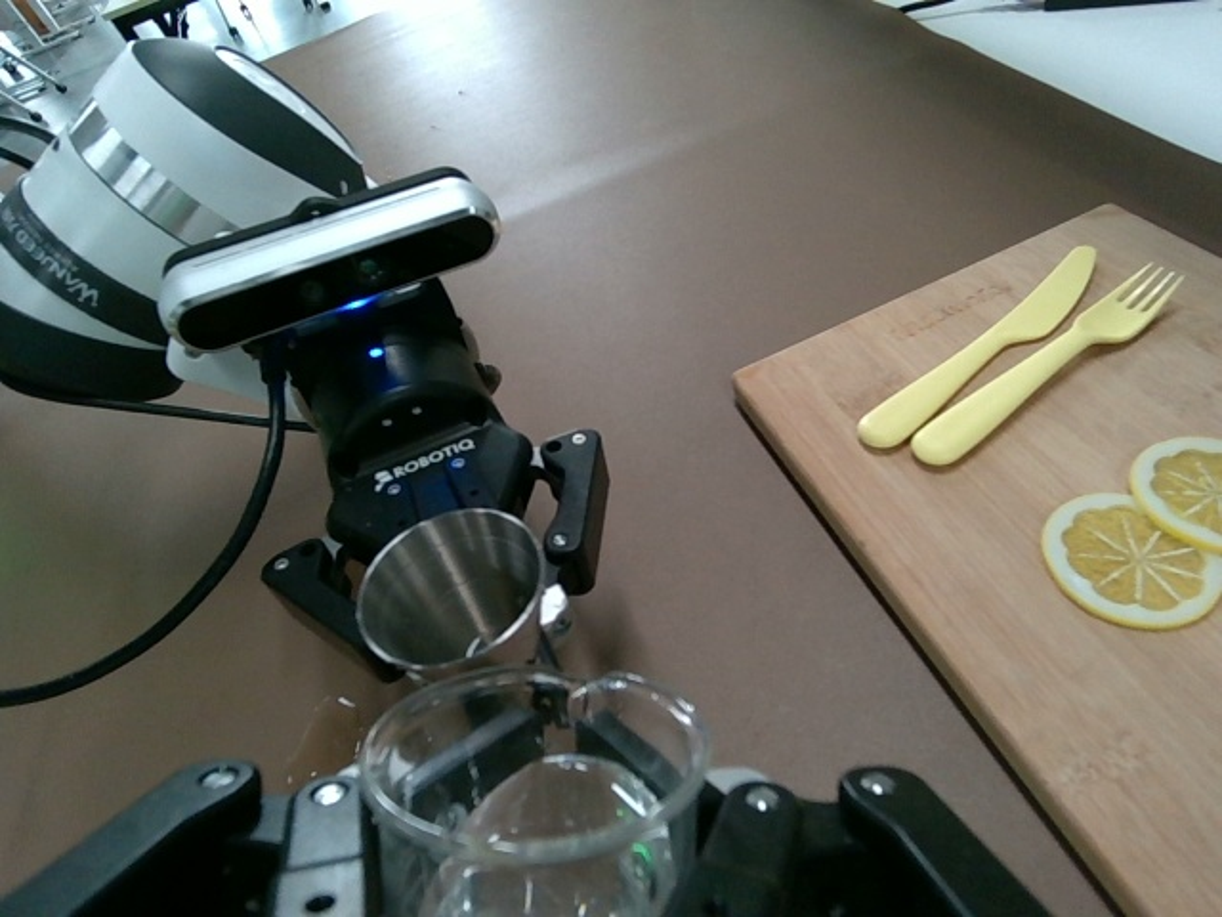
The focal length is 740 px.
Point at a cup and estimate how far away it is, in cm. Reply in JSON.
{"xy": [531, 791], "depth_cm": 13.0}
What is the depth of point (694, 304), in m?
0.47
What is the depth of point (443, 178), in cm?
23.2
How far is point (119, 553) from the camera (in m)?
0.47
